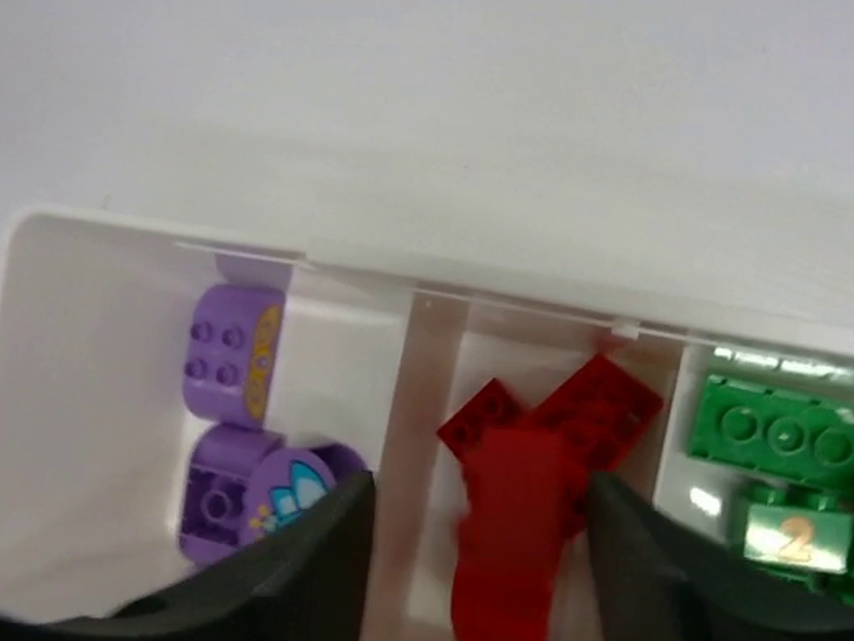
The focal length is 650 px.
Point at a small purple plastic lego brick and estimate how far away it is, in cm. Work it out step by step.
Position in the image: (237, 321)
Edges: (188, 346), (273, 360)
Apparent size = sqrt((273 - 188)^2 + (360 - 346)^2) = 86 px
Actual size ≈ 3.6 cm
Distance = focal length * actual size / apparent size = 650 * 3.6 / 86 = 27.2 cm
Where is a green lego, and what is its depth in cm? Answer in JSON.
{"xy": [817, 442], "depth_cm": 22.2}
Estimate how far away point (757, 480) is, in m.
0.236
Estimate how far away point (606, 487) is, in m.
0.133
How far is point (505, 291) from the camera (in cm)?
17.3
